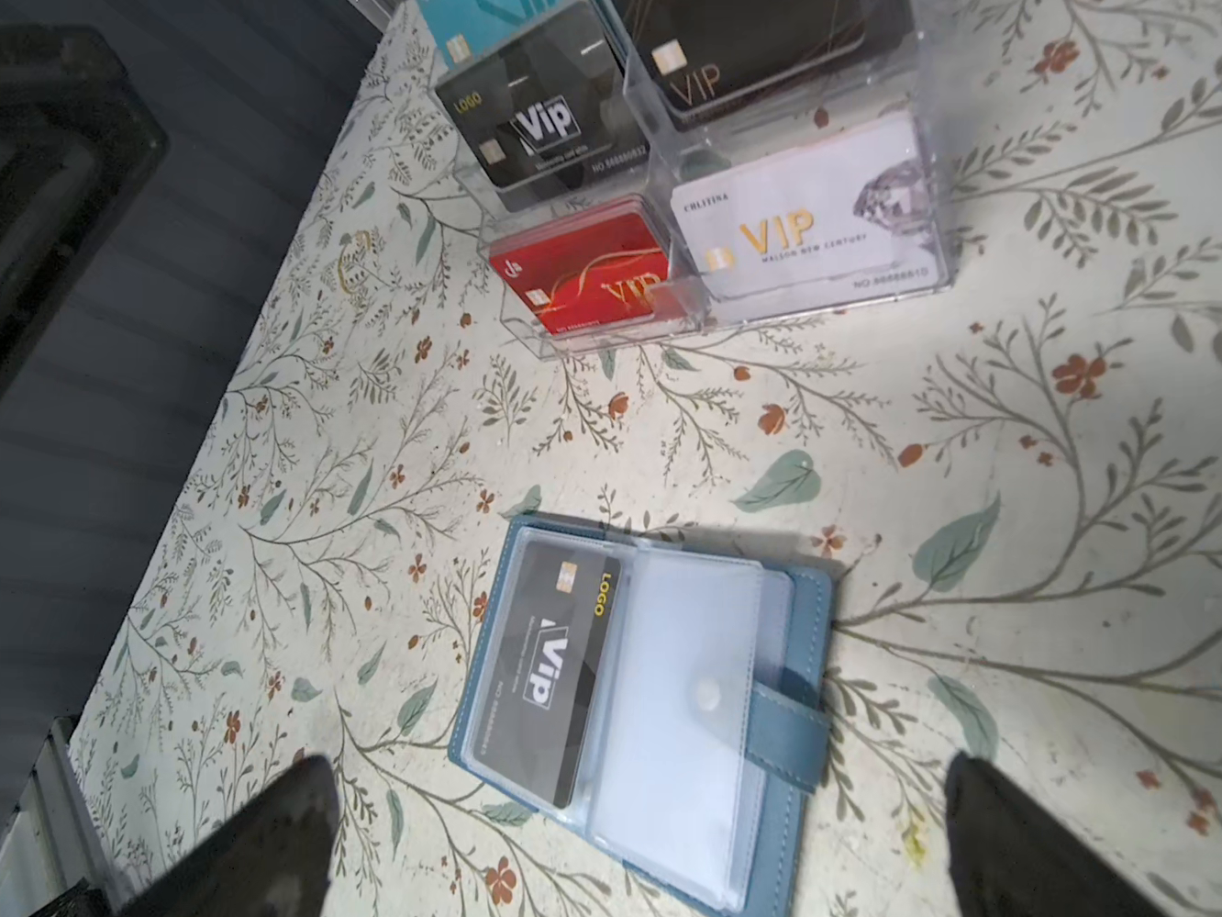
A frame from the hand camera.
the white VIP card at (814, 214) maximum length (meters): 0.083
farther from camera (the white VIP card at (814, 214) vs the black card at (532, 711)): black card
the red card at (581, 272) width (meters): 0.049
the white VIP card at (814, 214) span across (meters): 0.045
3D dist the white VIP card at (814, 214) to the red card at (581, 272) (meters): 0.103
